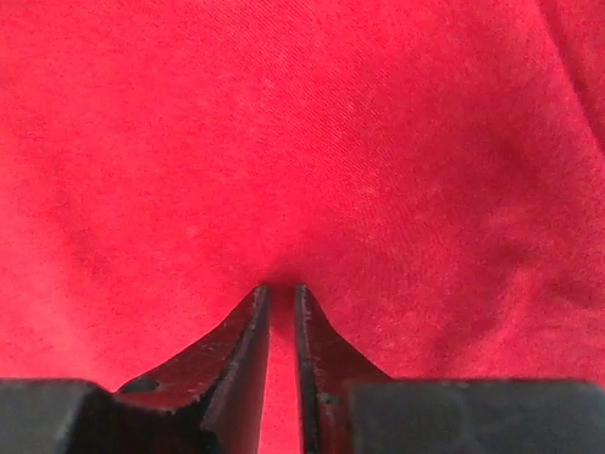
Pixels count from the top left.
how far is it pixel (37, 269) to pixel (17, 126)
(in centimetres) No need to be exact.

around 5 cm

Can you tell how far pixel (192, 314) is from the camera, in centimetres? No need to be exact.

around 16 cm

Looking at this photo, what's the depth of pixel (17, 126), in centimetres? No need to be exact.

around 13 cm

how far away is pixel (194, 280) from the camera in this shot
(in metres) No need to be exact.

around 0.15 m

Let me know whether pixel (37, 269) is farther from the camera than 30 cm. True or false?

false

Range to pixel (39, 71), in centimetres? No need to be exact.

around 12 cm

